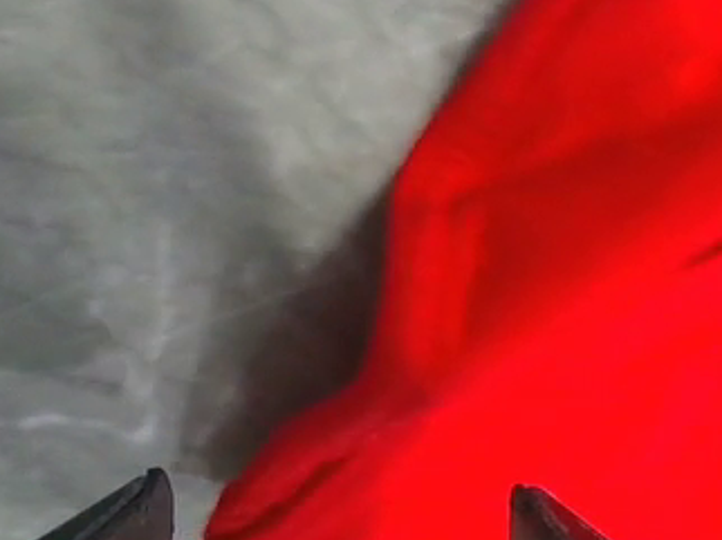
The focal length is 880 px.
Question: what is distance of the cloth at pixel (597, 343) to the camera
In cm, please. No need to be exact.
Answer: 19 centimeters

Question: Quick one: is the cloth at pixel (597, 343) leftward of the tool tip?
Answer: no

